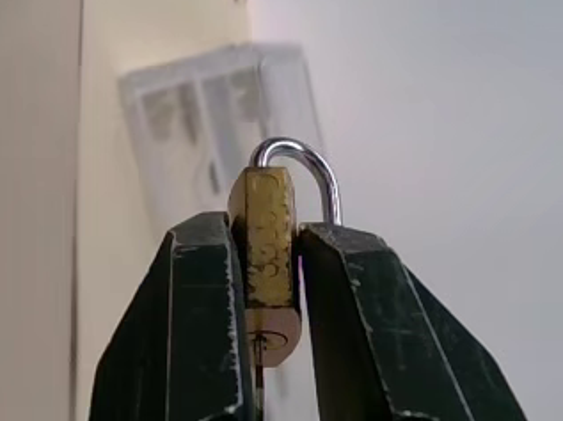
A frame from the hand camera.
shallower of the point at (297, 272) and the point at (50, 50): point at (297, 272)
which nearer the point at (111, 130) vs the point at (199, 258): point at (199, 258)
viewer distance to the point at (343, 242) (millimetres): 92
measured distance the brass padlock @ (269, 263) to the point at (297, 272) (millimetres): 4
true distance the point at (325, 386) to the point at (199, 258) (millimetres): 21
